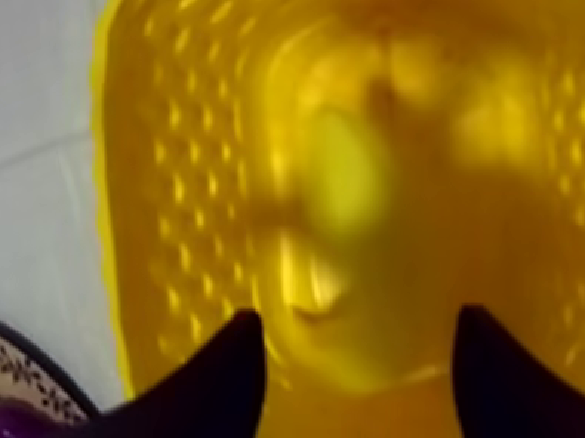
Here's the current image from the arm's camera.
Input: distance camera the spot at pixel (545, 274)
Answer in cm. Tell me briefly.
Output: Approximately 23.3 cm.
Input: What is the distance between the camera and the spot at pixel (295, 287) (cm)? Tell me briefly.
Output: I'd estimate 27.4 cm.
Input: Which is nearest the camera out of the spot at pixel (335, 332) and the spot at pixel (234, 12)? Tell me briefly.
Output: The spot at pixel (234, 12) sits closer.
Input: I'd like the distance from the camera to the spot at pixel (341, 394). Answer in cm. Tell me briefly.
Output: The camera is 27.7 cm from the spot at pixel (341, 394).
Input: What's the distance from my viewpoint to the spot at pixel (305, 382) (cm)? Tell me briefly.
Output: Looks like 28.1 cm.
Input: Find the real distance, not the image one, between the spot at pixel (341, 394) and the spot at pixel (545, 274). Answer in cm. Tell me briefly.
Output: 11.6 cm
Input: Tell me how far into the scene the spot at pixel (443, 243) sits, measured from the camera. Answer in cm. Tell me briefly.
Output: Around 25.6 cm.
